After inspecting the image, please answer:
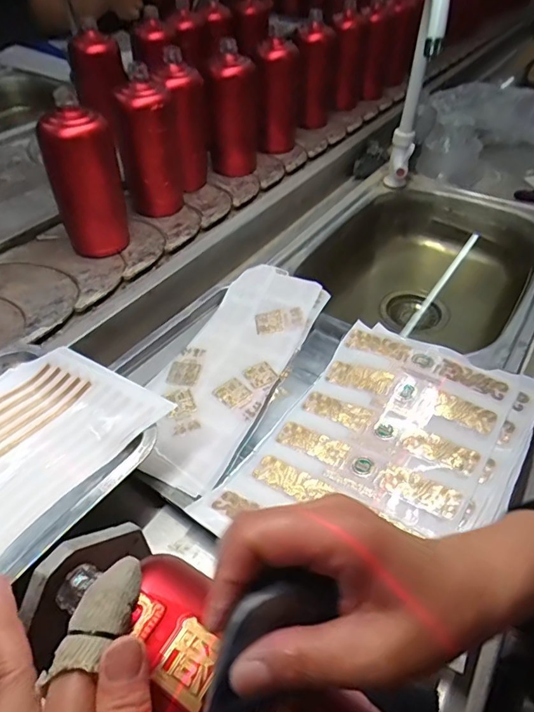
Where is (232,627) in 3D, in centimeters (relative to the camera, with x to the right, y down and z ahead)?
(-1.4, 10.9, 19.8)

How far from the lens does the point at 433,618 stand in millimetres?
197

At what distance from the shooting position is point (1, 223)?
28.01 inches

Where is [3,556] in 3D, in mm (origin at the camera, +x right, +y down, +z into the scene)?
(-186, 142, 353)

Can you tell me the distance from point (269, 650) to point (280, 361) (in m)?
0.378

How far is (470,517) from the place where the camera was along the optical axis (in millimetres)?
393

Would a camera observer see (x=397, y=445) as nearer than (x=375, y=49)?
Yes

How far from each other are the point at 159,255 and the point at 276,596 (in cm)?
54.5

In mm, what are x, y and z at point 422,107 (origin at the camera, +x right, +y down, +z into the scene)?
(276, -440, 885)

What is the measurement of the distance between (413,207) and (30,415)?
0.739 metres

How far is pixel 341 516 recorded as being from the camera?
207 mm

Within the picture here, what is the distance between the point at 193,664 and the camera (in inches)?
8.79

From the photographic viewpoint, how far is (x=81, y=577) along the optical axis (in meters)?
0.271

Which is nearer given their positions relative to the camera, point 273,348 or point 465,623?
point 465,623

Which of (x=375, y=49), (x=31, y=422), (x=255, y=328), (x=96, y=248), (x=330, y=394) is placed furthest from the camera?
(x=375, y=49)

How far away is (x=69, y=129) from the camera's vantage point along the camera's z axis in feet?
1.895

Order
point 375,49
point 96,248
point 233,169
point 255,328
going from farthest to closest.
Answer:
point 375,49
point 233,169
point 96,248
point 255,328

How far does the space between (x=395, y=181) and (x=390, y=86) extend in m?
0.357

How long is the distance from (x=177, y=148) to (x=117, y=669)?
0.705m

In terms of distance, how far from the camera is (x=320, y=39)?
34.69 inches

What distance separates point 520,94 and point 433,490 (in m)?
0.887

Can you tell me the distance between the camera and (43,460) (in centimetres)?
40.5
